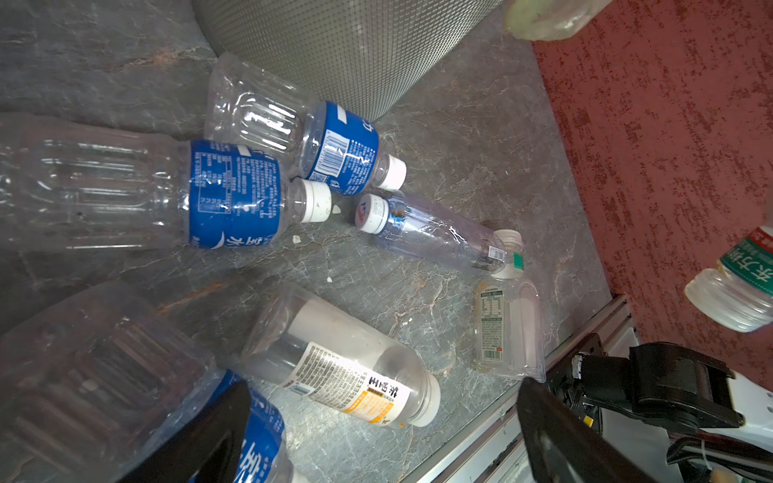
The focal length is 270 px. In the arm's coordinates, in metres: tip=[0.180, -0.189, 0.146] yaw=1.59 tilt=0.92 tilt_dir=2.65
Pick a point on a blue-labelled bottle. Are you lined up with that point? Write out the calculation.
Blue-labelled bottle: at (264, 113)
Going straight down, the gripper lands at: (303, 369)
Error right in the picture: about -0.041 m
Error up in the picture: about 0.148 m
Picture right, in the arm's axes = (cos(yaw), sin(yaw)) = (cos(1.59), sin(1.59)) = (-0.019, 1.000)
Picture up, in the arm's axes = (-sin(yaw), cos(yaw)) = (-1.000, -0.019)
Move = error right * picture right + error up * picture up = -0.041 * (-0.019, 1.000) + 0.148 * (-1.000, -0.019) = (-0.147, -0.044) m
Target = tip + move = (0.180, -0.189) + (-0.147, -0.044) = (0.033, -0.233) m
Distance to move = sqrt((-0.147)^2 + (-0.044)^2) = 0.153 m
Lined up (within 0.02 m)? 0.153 >= 0.02, so no
